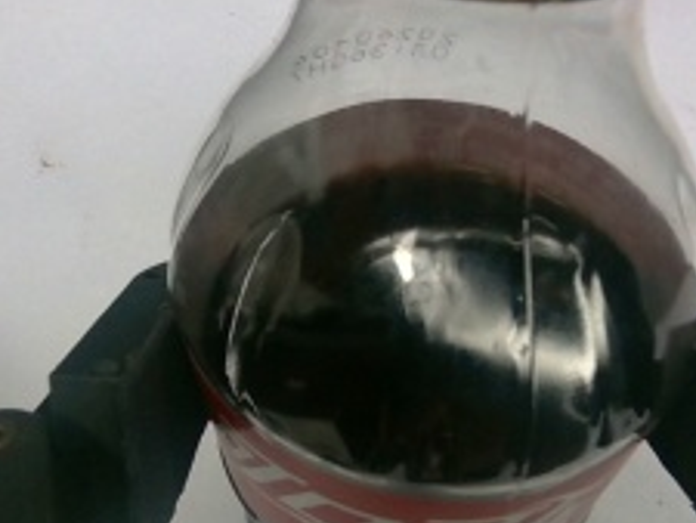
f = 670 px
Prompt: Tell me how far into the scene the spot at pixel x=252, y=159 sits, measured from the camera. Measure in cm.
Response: 7.2cm

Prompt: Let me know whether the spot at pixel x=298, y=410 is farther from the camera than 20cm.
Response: No

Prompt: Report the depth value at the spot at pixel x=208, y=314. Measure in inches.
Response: 2.9in

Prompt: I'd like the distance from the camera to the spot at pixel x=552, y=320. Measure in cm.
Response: 6.5cm

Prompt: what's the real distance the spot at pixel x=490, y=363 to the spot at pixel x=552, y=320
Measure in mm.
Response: 7mm

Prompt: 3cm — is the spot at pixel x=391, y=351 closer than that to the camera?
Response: No

